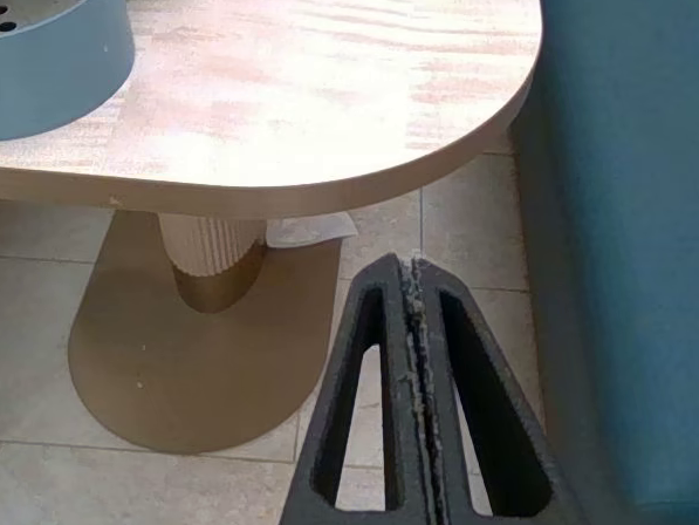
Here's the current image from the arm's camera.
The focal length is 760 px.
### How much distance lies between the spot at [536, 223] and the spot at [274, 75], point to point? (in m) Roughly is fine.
Estimated: 0.66 m.

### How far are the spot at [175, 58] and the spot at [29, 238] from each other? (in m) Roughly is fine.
~0.97 m

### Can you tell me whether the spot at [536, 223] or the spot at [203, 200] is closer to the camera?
The spot at [203, 200] is in front.

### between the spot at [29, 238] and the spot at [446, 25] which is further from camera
The spot at [29, 238], I'd say.

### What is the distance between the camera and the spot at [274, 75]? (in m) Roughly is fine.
I'd say 0.37 m.

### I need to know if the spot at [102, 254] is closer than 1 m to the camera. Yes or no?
No.

